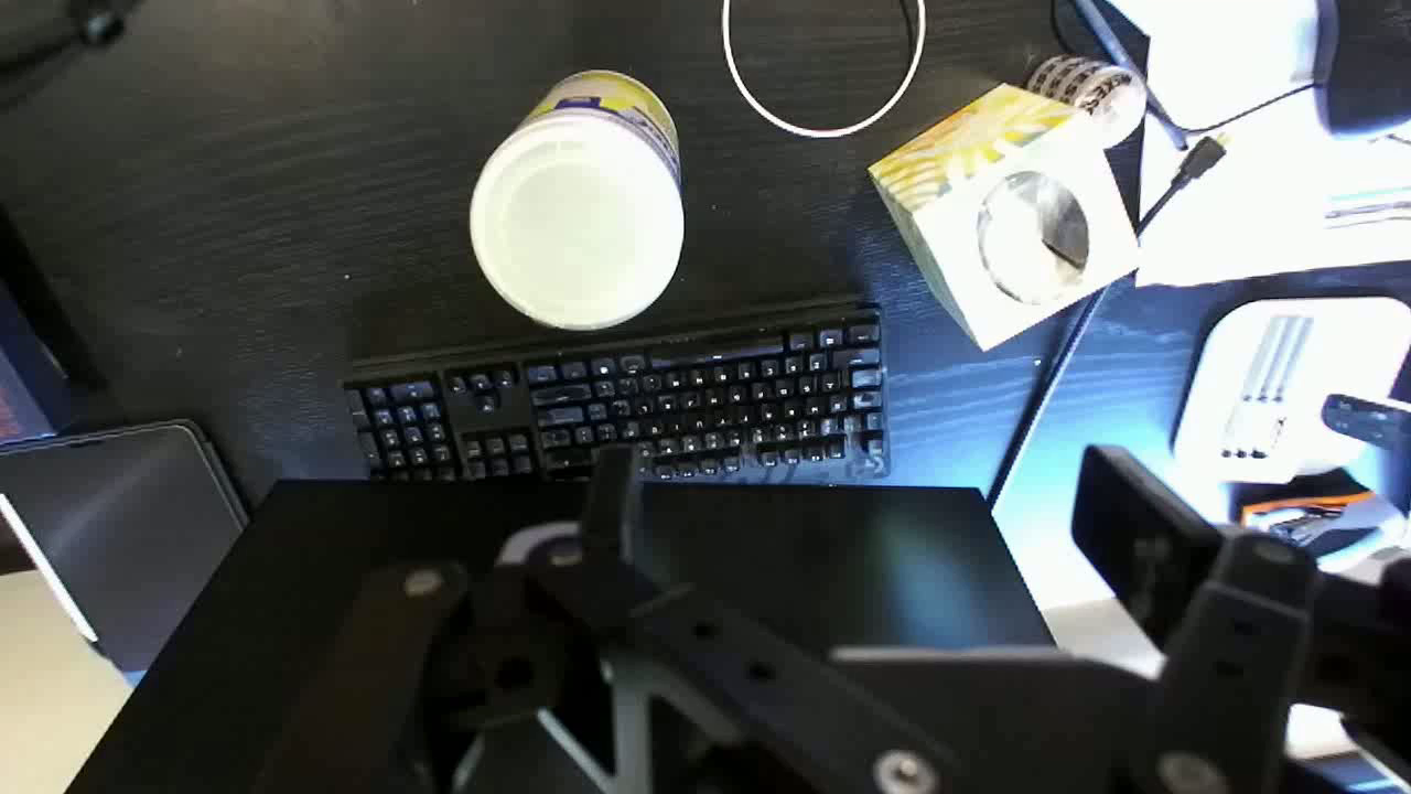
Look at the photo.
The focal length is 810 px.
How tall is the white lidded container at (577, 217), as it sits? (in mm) around 215 millimetres
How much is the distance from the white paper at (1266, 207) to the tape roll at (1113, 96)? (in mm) around 222 millimetres
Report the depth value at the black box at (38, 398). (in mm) around 608 millimetres
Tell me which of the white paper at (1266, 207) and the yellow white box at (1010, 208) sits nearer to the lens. the yellow white box
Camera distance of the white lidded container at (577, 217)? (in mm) around 403 millimetres
